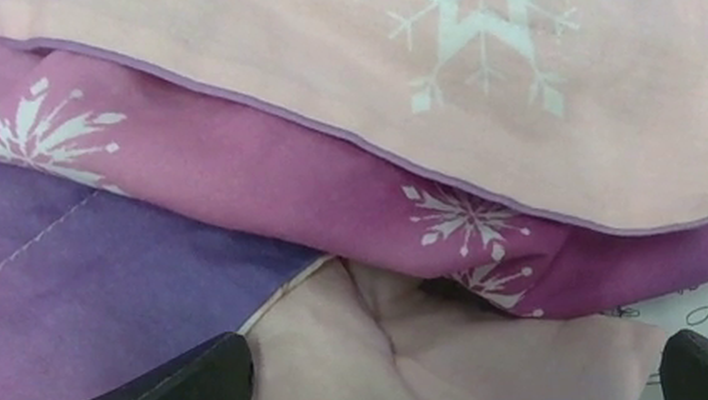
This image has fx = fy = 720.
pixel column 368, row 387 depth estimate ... 16cm.
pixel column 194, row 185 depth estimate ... 16cm.
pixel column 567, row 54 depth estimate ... 17cm.
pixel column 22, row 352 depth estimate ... 16cm.
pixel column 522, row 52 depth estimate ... 17cm.
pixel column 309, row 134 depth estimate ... 17cm.
